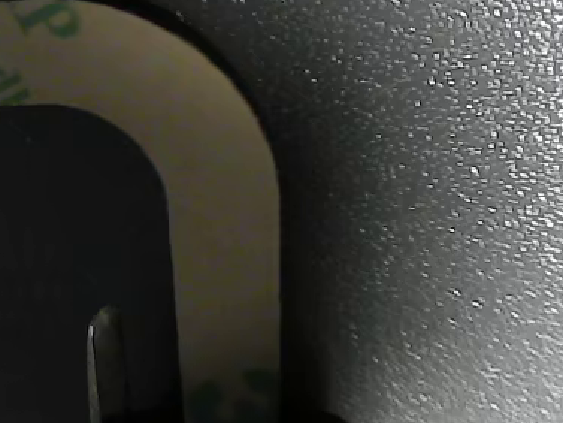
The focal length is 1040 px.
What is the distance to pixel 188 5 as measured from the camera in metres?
0.098

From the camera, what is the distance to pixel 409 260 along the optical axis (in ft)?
0.373

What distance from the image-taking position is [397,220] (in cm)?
11.1

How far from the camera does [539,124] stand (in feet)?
0.347

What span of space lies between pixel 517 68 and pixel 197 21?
1.29 inches

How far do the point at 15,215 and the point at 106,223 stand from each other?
10 millimetres

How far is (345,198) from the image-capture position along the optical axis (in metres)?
0.110

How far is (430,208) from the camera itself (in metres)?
0.111

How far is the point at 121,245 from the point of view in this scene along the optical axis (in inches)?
4.33

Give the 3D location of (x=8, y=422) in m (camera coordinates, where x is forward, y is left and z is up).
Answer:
(0.123, 0.034, -0.026)

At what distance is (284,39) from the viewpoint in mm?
101

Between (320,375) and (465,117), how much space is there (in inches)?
1.42

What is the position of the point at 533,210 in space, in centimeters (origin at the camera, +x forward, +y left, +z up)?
(11.1, -2.8, 0.0)

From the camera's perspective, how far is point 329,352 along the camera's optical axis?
0.119 m

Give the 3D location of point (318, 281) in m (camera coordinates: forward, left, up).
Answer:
(0.115, -0.004, -0.008)

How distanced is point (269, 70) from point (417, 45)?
0.015 meters
